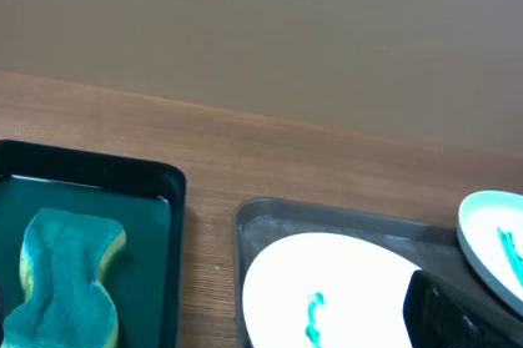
If the large tray located at x=271, y=218 is the reference, is the sponge farther from the camera or closer?
closer
Find the sponge in the image. Is the large tray located at x=271, y=218 to the right or left of it?
right
Ignoring horizontal offset, is the sponge down or up from the large tray located at x=271, y=218 in the frame?
down
